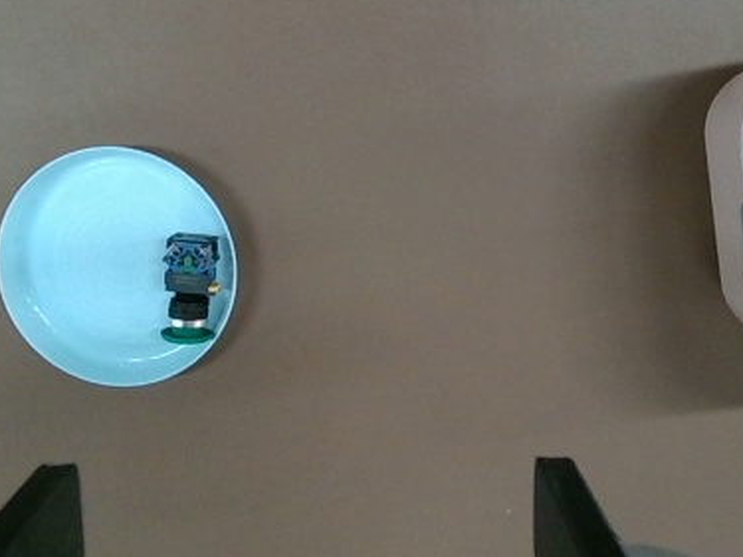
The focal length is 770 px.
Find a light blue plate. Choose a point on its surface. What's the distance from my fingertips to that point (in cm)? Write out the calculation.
Where the fingertips would meet: at (312, 475), depth: about 16.4 cm
Light blue plate: at (88, 224), depth: about 58.9 cm
Ahead = object depth - fingertip depth = 58.9 - 16.4 = 42.5 cm
Right of the fingertips: about -19.9 cm
Down from the fingertips: about -3.2 cm
Straight-line distance = sqrt(ahead^2 + right^2 + down^2) = sqrt(42.5^2 + (-19.9)^2 + (-3.2)^2) = 47.0 cm
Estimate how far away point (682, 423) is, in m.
0.58
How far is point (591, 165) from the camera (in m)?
0.56
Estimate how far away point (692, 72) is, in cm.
54.9
